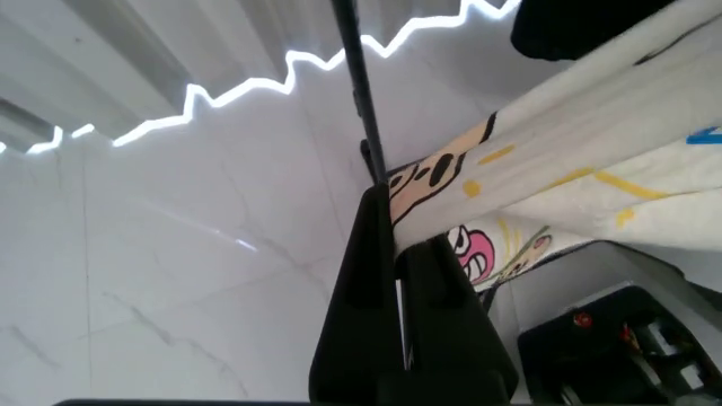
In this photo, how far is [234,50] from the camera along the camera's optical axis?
1112mm

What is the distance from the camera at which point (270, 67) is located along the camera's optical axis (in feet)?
3.87

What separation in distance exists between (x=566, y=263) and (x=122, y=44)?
1202 mm

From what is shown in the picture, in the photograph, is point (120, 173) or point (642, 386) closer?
point (642, 386)

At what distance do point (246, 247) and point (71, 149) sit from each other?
2.318 ft

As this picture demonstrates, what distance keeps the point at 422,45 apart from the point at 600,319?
934 mm

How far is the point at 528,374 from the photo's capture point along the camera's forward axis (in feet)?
2.26

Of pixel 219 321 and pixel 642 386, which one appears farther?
pixel 219 321

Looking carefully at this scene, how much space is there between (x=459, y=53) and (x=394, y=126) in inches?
13.14

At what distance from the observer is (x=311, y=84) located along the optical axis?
120.4cm

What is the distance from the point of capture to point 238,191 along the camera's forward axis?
3.729 ft

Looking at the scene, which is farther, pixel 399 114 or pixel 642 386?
pixel 399 114

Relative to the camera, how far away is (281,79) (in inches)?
47.58

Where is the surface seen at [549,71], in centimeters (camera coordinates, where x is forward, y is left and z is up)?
(116.2, -61.5, 43.0)

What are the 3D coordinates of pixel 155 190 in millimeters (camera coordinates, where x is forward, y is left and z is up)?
(1155, 642, 50)

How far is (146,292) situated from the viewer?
1066mm

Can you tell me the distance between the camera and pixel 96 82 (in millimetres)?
1048

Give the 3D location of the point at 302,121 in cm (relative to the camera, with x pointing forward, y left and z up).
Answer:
(117.9, 17.7, 27.2)

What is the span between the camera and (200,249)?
1.09 m

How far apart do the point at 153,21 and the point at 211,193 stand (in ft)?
1.61

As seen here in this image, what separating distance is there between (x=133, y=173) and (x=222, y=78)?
0.42 m
